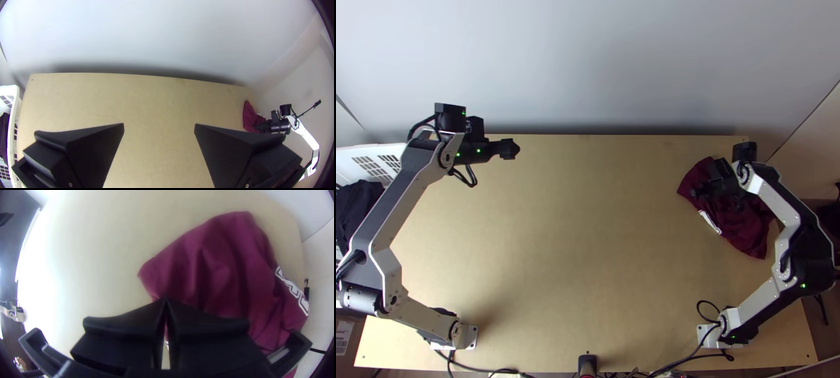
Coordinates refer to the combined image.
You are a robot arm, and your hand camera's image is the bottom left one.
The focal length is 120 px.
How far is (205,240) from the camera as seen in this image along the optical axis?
139mm

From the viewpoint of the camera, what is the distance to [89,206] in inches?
8.40

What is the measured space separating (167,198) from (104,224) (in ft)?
0.41

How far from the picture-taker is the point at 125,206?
19.0cm

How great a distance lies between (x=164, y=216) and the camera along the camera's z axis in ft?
0.57

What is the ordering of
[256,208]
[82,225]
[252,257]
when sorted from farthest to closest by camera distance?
[82,225]
[256,208]
[252,257]

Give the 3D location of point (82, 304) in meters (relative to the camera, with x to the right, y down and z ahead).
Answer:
(-0.146, 0.060, 0.162)

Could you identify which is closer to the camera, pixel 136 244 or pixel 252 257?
pixel 252 257

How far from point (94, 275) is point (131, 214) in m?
0.12

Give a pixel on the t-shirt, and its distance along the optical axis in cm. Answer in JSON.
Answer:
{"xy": [222, 270], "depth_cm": 12.6}

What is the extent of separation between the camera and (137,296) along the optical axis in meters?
0.15

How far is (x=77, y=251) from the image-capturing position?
0.615 ft

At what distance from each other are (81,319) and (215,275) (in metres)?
0.22

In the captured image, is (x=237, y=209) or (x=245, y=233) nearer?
(x=245, y=233)

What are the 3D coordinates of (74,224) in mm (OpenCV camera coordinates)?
(-226, -111, 209)

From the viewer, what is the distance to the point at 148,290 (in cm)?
14.8

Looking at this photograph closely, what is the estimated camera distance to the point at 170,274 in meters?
0.14

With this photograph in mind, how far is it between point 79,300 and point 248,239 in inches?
11.13
